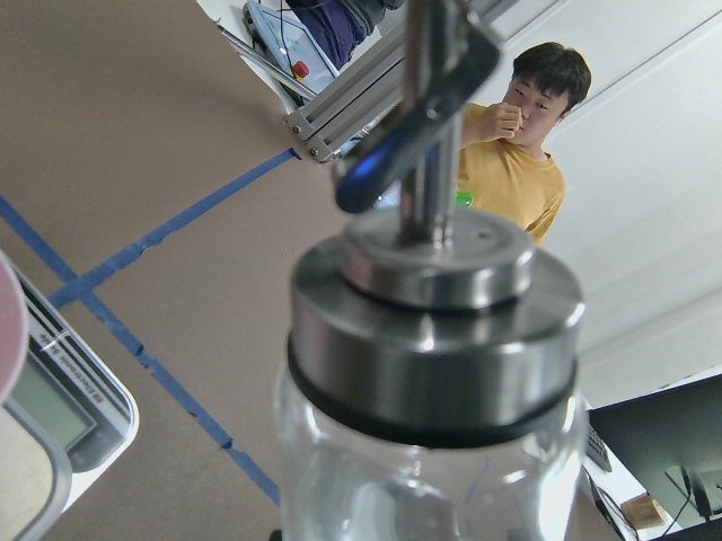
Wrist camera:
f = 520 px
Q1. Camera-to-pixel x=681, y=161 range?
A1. 229.0 cm

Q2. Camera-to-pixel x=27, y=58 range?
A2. 35.2 cm

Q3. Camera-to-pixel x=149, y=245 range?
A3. 35.1 cm

